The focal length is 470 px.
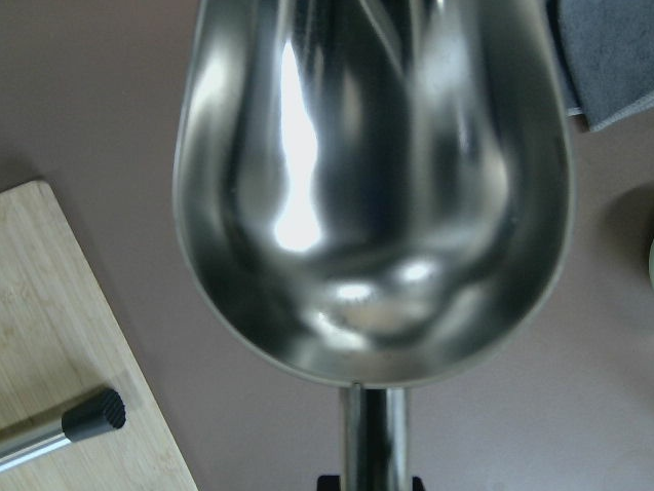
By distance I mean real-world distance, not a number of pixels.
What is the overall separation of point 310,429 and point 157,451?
12.5 cm

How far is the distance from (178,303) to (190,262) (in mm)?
282

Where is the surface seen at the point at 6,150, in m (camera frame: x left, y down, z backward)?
(0.240, -0.071, -0.355)

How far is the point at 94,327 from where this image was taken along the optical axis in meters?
0.363

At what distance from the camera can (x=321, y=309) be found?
0.121 meters

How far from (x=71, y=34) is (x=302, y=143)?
1.013 ft

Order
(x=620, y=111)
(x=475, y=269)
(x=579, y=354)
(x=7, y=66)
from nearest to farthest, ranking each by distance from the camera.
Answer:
(x=475, y=269), (x=7, y=66), (x=620, y=111), (x=579, y=354)

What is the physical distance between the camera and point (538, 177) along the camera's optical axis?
12.4 cm

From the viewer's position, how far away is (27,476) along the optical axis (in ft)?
1.208

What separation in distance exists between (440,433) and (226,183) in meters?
0.372

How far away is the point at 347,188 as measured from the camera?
13.2 centimetres

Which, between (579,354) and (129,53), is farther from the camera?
(579,354)

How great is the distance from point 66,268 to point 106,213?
50 millimetres

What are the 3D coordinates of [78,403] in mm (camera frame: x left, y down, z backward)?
(192, 122, -368)

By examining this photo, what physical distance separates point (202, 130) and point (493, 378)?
37.7 cm

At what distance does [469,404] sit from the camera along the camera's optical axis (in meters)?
0.421

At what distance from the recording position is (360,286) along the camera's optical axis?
0.125 metres

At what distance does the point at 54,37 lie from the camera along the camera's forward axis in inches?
13.74

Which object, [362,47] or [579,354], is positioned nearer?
[362,47]

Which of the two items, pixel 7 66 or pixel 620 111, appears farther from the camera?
pixel 620 111

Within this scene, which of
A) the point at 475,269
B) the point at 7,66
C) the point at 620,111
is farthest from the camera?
the point at 620,111

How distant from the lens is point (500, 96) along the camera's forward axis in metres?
0.129

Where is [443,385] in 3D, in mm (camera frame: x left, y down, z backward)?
(-101, 123, -415)
